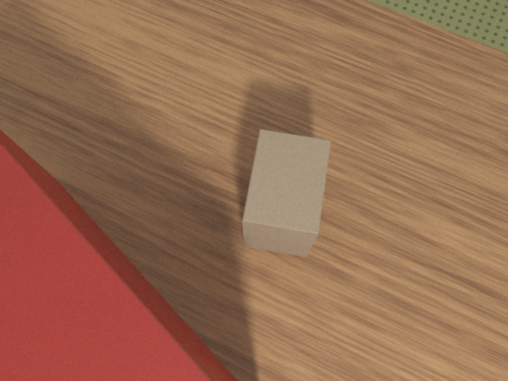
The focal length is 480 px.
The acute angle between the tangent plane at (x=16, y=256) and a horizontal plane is 0°.
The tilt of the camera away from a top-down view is 19°.
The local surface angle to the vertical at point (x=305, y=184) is 90°.
